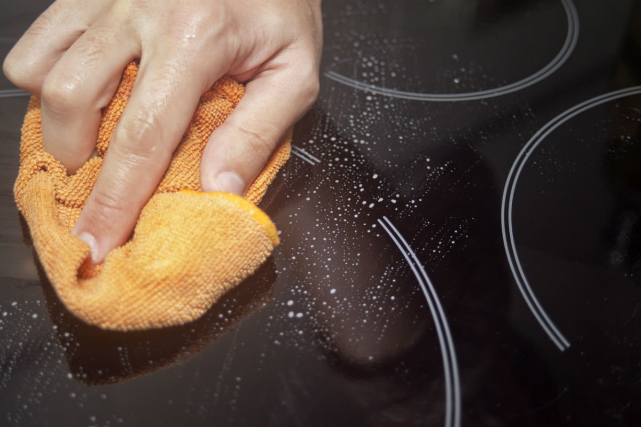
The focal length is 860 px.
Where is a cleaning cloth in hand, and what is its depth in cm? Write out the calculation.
Position in the image: (164, 231)
Edges: (29, 226), (272, 224)
Apparent size = sqrt((272 - 29)^2 + (226 - 224)^2) = 243 px
Physical size ≈ 13.5 cm
Depth = focal length * physical size / apparent size = 860 * 13.5 / 243 = 47.8 cm
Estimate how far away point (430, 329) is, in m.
0.480
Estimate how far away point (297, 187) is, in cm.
55.1
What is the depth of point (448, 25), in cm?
68.8
